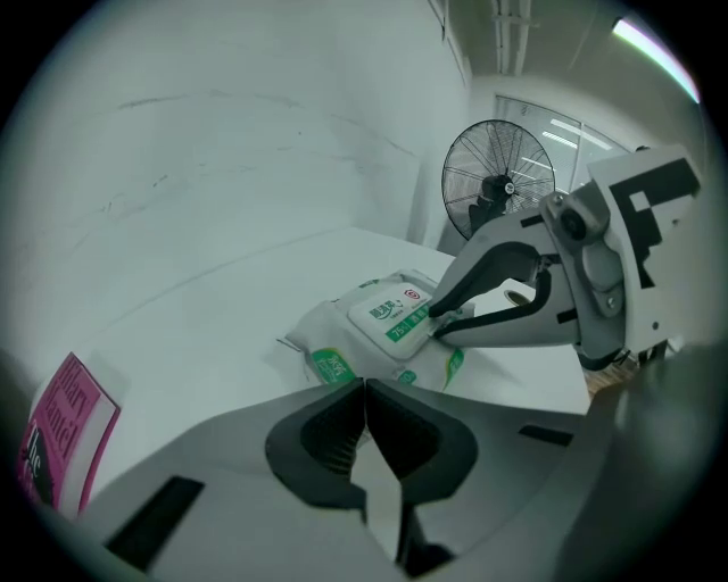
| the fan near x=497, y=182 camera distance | 77.6 cm |
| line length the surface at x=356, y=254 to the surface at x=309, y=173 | 23.8 cm |
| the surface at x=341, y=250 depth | 39.4 cm |
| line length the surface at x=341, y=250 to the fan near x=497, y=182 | 109.8 cm |
